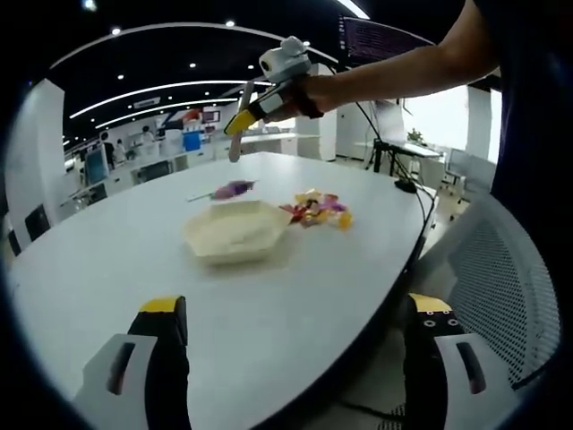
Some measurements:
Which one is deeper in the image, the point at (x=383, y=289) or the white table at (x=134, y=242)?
The white table at (x=134, y=242).
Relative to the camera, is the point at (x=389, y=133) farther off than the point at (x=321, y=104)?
Yes.
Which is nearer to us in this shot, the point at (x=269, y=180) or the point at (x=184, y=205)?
The point at (x=184, y=205).
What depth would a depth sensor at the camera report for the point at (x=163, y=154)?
Around 1.975 m.
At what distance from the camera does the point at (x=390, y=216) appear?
Around 0.438 m.
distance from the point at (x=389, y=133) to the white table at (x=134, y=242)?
Around 1.165 m.
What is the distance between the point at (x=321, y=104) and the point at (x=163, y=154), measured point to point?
Around 2.542 m.
